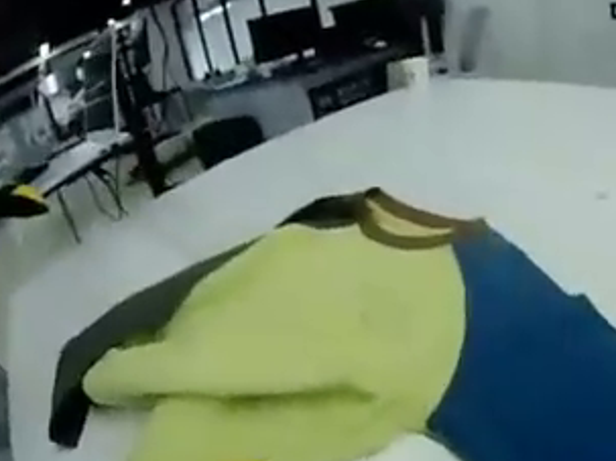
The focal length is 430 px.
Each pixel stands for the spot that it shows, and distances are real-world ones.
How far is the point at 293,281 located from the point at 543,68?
2512mm

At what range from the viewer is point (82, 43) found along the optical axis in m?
5.073

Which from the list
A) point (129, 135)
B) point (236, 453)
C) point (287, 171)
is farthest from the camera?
point (129, 135)

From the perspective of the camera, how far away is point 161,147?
4.380m

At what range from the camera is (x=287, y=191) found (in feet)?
1.975

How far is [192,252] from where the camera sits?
0.518 m

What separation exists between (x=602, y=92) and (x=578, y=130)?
0.347 m

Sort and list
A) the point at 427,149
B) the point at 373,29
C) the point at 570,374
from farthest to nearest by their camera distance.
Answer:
the point at 373,29 > the point at 427,149 > the point at 570,374

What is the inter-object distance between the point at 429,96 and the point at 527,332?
82.5 centimetres

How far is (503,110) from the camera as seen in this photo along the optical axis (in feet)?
2.399

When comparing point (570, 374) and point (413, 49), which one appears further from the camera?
point (413, 49)

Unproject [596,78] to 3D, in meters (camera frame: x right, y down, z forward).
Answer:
(1.651, -0.985, 2.034)

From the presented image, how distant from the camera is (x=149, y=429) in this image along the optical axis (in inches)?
10.12

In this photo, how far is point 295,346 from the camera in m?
0.303

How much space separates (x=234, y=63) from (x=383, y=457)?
606.7 cm

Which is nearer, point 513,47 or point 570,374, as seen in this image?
point 570,374

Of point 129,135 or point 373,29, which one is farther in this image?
point 373,29

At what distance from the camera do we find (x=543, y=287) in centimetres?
27.7

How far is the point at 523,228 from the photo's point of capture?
14.09 inches

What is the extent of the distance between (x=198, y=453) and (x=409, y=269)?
0.219 meters

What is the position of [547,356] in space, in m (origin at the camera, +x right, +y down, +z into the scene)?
(0.143, 0.075, 0.221)

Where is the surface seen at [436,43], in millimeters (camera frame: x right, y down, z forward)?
(777, -1257, 2557)

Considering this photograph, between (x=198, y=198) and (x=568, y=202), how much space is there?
563mm
